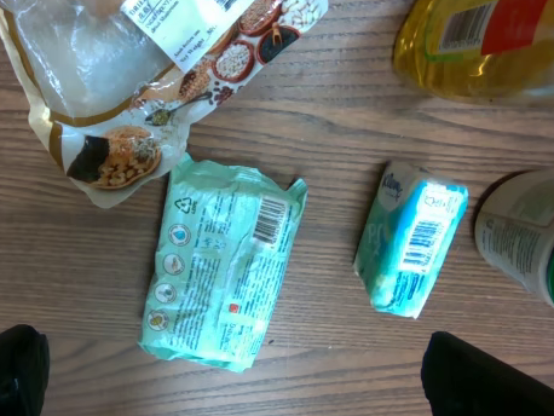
**Are my finger tips less than 70 mm off from the barcode label @ (272, 213)? Reply YES or NO.**
NO

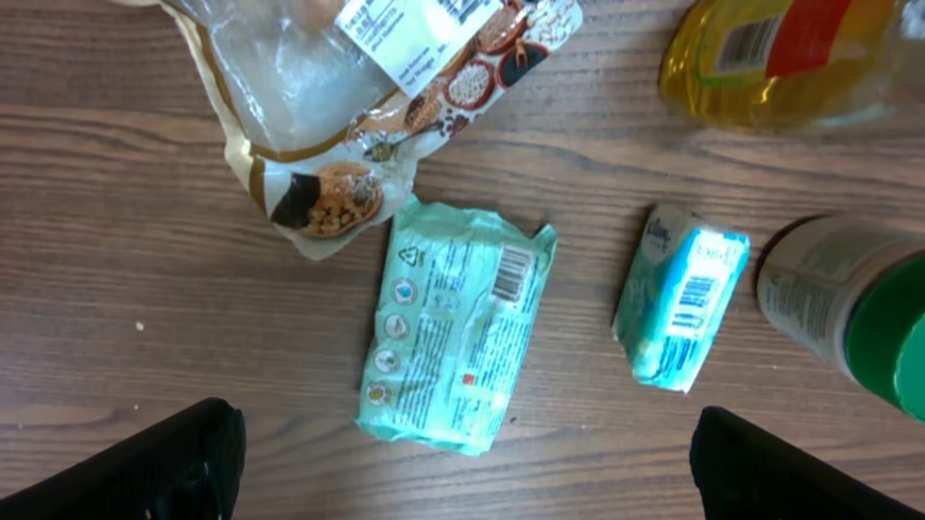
**Are my finger tips less than 86 mm off from the small blue tissue pack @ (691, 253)? Reply YES or NO.**
NO

